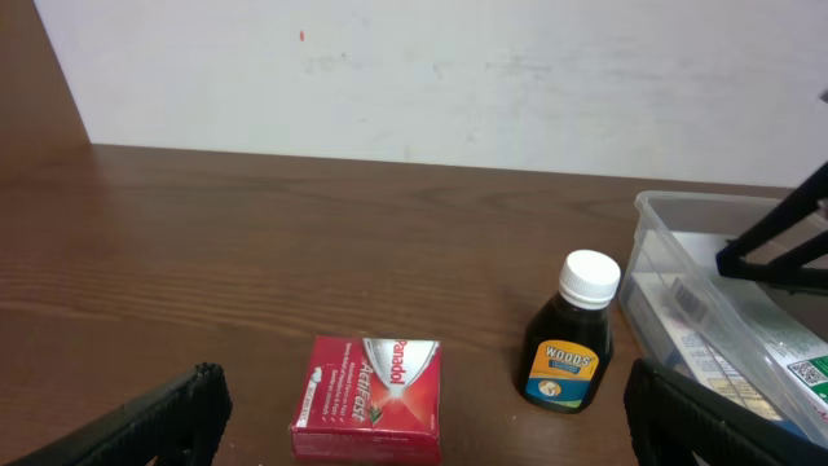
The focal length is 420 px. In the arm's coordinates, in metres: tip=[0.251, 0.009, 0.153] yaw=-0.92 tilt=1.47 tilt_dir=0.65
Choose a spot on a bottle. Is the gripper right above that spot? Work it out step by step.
Bottle: at (567, 341)
Spot straight below the gripper: below the picture
Offset right in the picture: about 0.094 m
Offset up in the picture: about 0.113 m
Picture right, in the arm's axes = (cos(yaw), sin(yaw)) = (cos(-0.92), sin(-0.92)) = (0.606, -0.796)
Picture up, in the arm's axes = (-sin(yaw), cos(yaw)) = (0.796, 0.606)
Move = offset right * picture right + offset up * picture up = 0.094 * (0.606, -0.796) + 0.113 * (0.796, 0.606) = (0.147, -0.006) m
Goal = tip + move = (0.251, 0.009) + (0.147, -0.006) = (0.398, 0.003) m
Length of the move = sqrt(0.147^2 + (-0.006)^2) = 0.147 m
Lined up (within 0.02 m)? 0.147 >= 0.02, so no
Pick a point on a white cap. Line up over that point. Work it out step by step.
White cap: at (590, 273)
Spot straight below the gripper: below the picture
Offset right in the picture: about 0.098 m
Offset up in the picture: about 0.120 m
Picture right, in the arm's axes = (cos(yaw), sin(yaw)) = (cos(-0.92), sin(-0.92)) = (0.606, -0.796)
Picture up, in the arm's axes = (-sin(yaw), cos(yaw)) = (0.796, 0.606)
Move = offset right * picture right + offset up * picture up = 0.098 * (0.606, -0.796) + 0.120 * (0.796, 0.606) = (0.155, -0.005) m
Goal = tip + move = (0.251, 0.009) + (0.155, -0.005) = (0.406, 0.004) m
Length of the move = sqrt(0.155^2 + (-0.005)^2) = 0.155 m
Lined up before the move (within 0.02 m)? 0.155 >= 0.02, so no
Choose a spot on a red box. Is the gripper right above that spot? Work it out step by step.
Red box: at (366, 420)
Spot straight below the gripper: below the picture
Offset right in the picture: about -0.021 m
Offset up in the picture: about 0.084 m
Picture right, in the arm's axes = (cos(yaw), sin(yaw)) = (cos(-0.92), sin(-0.92)) = (0.606, -0.796)
Picture up, in the arm's axes = (-sin(yaw), cos(yaw)) = (0.796, 0.606)
Move = offset right * picture right + offset up * picture up = -0.021 * (0.606, -0.796) + 0.084 * (0.796, 0.606) = (0.054, 0.068) m
Goal = tip + move = (0.251, 0.009) + (0.054, 0.068) = (0.305, 0.077) m
Length of the move = sqrt(0.054^2 + 0.068^2) = 0.087 m
Lined up (within 0.02 m)? 0.087 >= 0.02, so no
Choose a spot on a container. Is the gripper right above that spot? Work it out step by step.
Container: at (738, 332)
Spot straight below the gripper: below the picture
Offset right in the picture: about 0.190 m
Offset up in the picture: about 0.112 m
Picture right, in the arm's axes = (cos(yaw), sin(yaw)) = (cos(-0.92), sin(-0.92)) = (0.606, -0.796)
Picture up, in the arm's axes = (-sin(yaw), cos(yaw)) = (0.796, 0.606)
Move = offset right * picture right + offset up * picture up = 0.190 * (0.606, -0.796) + 0.112 * (0.796, 0.606) = (0.204, -0.083) m
Goal = tip + move = (0.251, 0.009) + (0.204, -0.083) = (0.455, -0.074) m
Length of the move = sqrt(0.204^2 + (-0.083)^2) = 0.220 m
Lined up (within 0.02 m)? 0.220 >= 0.02, so no
